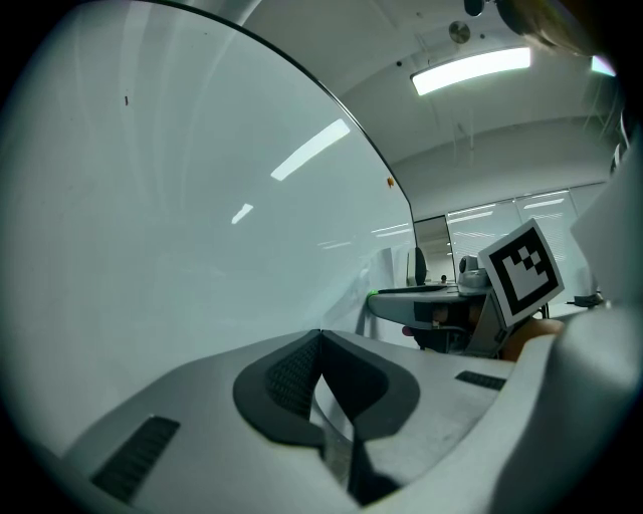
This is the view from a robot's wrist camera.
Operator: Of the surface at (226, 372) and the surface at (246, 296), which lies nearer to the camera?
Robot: The surface at (226, 372)
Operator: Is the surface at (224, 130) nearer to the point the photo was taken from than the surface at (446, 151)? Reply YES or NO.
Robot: YES
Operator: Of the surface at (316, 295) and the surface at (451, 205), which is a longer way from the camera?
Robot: The surface at (451, 205)
